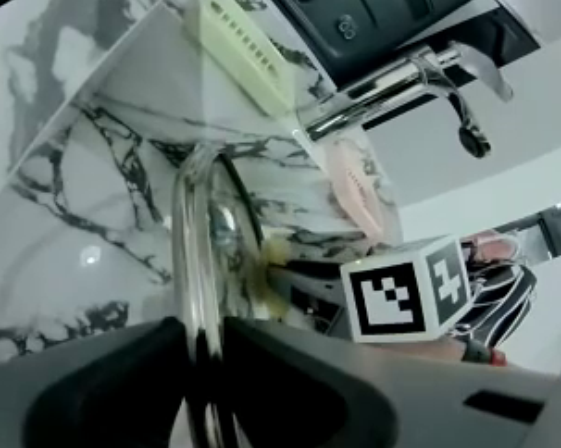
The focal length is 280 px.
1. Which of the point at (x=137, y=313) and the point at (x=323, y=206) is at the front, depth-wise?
the point at (x=137, y=313)
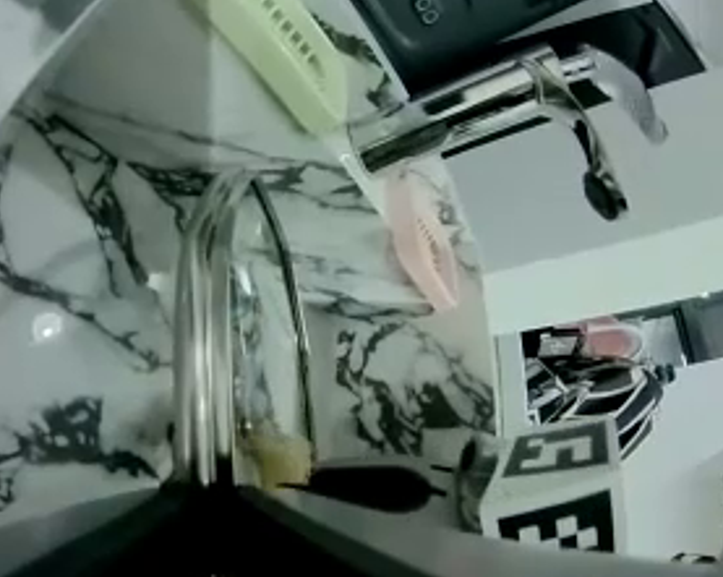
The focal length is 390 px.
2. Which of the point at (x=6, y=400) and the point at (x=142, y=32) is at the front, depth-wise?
the point at (x=6, y=400)
